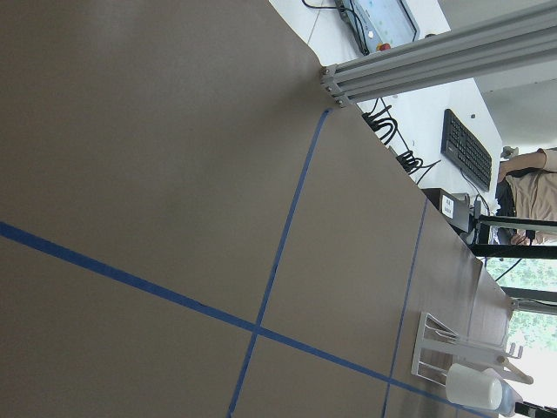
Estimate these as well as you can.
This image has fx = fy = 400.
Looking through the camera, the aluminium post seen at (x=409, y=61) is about 52.8 cm away.
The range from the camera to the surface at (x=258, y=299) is 52.4 cm.
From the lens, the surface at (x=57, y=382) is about 34.7 cm away.
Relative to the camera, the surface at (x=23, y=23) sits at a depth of 33.1 cm.
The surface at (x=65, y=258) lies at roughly 35.4 cm from the camera.
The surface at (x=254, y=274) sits 51.9 cm from the camera.
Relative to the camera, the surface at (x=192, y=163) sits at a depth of 45.2 cm.
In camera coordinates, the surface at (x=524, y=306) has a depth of 138.7 cm.
